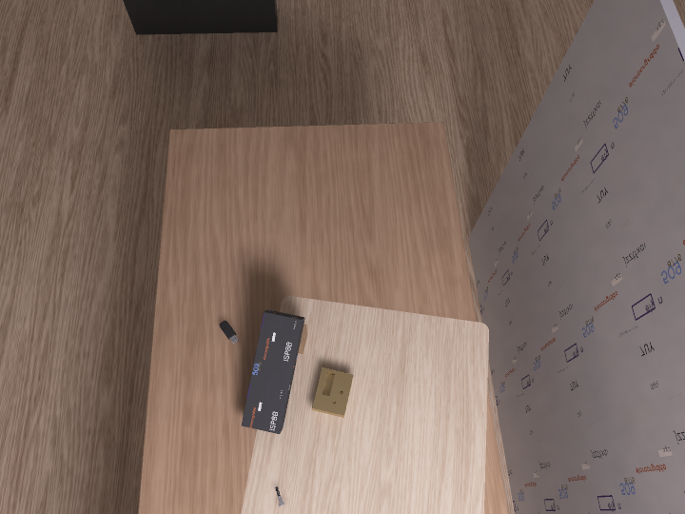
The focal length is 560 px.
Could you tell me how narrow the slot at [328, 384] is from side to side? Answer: 14 mm.
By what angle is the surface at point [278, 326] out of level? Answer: 25 degrees.
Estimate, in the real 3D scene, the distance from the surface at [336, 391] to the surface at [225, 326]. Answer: 250 mm.
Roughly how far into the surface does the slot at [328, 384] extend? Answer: 13 mm.
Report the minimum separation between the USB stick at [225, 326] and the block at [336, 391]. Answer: 171 mm.
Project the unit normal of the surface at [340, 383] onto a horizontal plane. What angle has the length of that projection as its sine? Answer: 0 degrees.
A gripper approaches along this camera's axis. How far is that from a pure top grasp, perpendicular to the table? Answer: 25 degrees.
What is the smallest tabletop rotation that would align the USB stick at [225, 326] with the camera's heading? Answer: 42 degrees.
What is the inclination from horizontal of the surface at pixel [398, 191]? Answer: 0 degrees.
